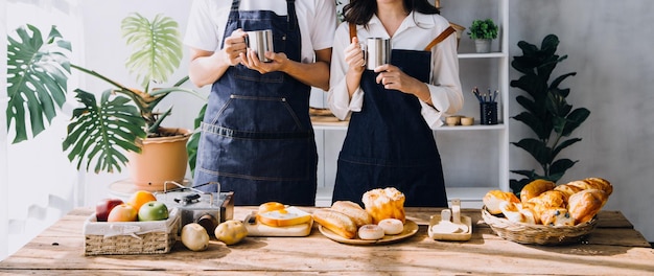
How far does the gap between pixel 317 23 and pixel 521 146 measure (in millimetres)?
2149

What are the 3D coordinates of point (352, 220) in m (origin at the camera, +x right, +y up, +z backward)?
(0.07, -0.23, -2.00)

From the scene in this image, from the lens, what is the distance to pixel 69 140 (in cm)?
340

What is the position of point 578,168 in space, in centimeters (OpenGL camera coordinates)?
(163, -20, -468)

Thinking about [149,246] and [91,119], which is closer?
[149,246]

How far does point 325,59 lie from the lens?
2.73m

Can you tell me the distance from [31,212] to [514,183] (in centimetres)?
274

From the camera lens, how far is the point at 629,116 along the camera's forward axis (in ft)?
15.2

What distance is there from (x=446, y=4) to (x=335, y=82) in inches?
83.6

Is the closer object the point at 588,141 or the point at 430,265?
the point at 430,265

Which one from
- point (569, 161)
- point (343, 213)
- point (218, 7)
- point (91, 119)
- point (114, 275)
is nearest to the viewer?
point (114, 275)

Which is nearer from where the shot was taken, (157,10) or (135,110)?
(135,110)

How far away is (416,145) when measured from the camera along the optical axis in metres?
2.62

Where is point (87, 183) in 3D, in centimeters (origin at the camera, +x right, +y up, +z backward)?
(-156, -30, -470)

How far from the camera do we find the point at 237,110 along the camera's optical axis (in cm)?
265

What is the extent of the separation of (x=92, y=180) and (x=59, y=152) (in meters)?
0.90

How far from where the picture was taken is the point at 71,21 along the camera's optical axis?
4.23 metres

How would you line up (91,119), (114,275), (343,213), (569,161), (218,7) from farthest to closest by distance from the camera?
(569,161) > (91,119) > (218,7) > (343,213) > (114,275)

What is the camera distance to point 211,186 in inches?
103

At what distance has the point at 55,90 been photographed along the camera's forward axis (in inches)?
122

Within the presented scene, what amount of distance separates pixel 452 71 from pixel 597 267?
3.56 feet

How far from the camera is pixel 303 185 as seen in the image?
2.70 metres

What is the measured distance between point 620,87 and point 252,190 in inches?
116
